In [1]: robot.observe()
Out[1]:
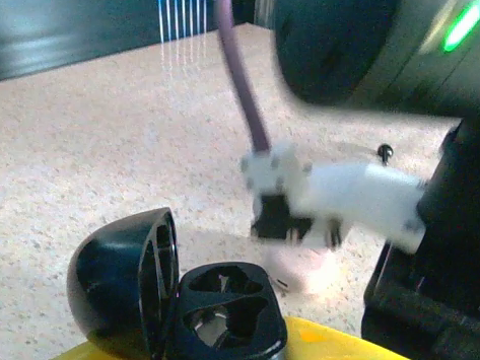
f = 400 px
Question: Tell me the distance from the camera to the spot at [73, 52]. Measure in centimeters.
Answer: 62.0cm

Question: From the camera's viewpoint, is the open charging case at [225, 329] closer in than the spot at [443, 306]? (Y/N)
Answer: Y

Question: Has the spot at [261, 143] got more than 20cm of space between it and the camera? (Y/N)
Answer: N

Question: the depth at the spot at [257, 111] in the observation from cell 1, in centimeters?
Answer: 16.4cm

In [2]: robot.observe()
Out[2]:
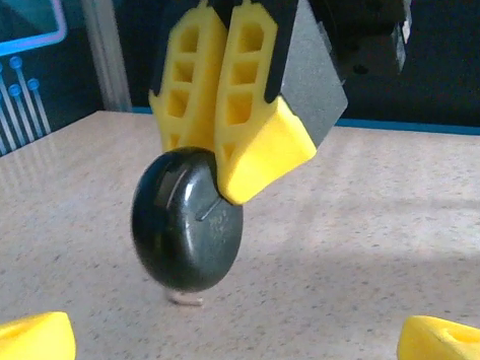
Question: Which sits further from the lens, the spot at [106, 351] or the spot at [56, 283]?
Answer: the spot at [56, 283]

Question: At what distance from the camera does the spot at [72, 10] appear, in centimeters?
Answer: 70.1cm

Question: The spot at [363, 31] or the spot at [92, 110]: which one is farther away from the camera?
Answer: the spot at [92, 110]

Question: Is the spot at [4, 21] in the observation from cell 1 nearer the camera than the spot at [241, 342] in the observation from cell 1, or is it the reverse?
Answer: the spot at [241, 342] in the observation from cell 1

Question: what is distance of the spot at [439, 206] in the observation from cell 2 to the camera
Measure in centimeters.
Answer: 39.0cm

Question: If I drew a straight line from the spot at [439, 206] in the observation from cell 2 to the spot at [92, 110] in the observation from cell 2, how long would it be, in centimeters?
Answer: 63.7cm

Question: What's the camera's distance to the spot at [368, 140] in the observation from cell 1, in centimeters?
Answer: 47.4cm

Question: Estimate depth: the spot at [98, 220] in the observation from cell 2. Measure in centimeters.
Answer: 41.0cm

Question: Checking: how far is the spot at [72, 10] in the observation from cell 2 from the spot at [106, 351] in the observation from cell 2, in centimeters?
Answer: 64.3cm

